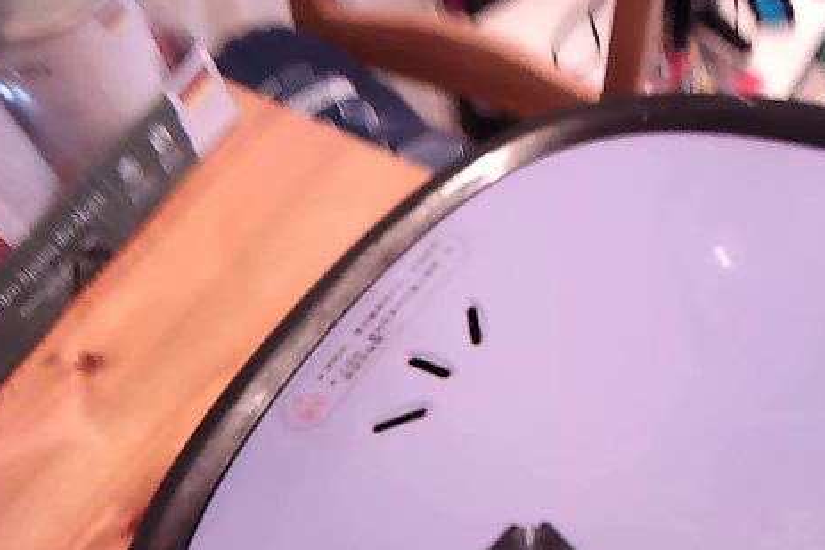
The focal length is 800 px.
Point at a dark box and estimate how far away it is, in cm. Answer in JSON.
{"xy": [54, 250], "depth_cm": 42.3}
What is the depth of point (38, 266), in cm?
41.7
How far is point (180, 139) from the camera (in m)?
0.473
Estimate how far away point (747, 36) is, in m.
1.007
